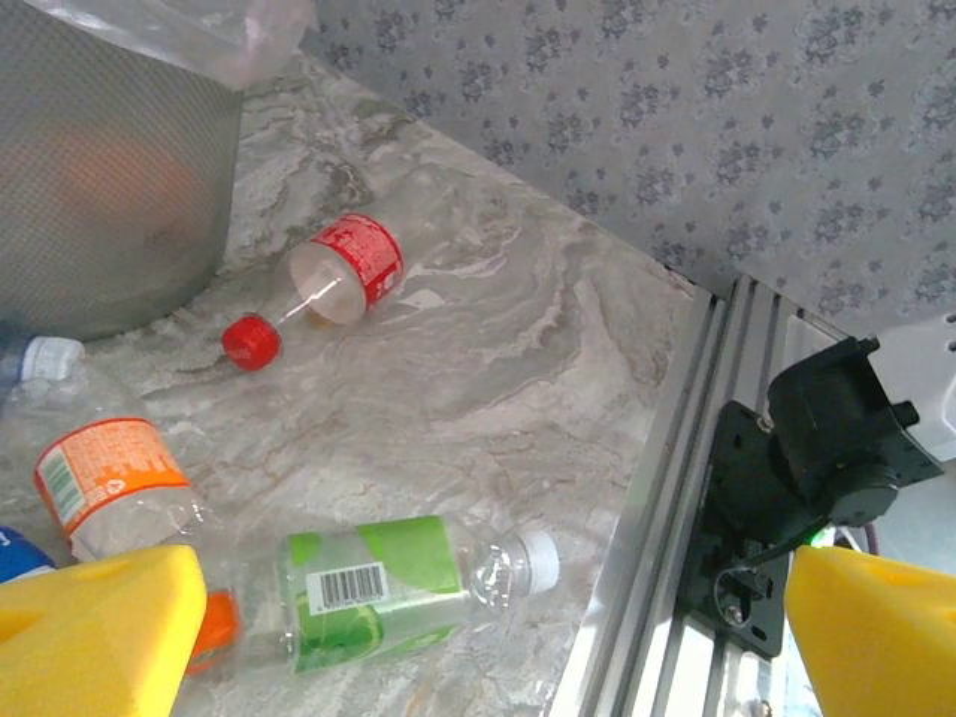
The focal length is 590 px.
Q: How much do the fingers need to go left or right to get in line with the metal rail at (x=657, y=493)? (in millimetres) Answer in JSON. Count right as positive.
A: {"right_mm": 120}
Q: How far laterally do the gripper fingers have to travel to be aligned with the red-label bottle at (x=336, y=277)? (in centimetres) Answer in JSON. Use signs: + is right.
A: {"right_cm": -9.9}
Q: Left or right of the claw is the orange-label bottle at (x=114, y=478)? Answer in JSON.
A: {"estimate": "left"}
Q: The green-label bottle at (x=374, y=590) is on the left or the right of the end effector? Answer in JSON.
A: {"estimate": "left"}
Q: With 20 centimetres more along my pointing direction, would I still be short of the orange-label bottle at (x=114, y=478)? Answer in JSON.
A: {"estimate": false}
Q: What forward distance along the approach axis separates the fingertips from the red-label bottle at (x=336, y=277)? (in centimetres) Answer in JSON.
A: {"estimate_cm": 28.9}
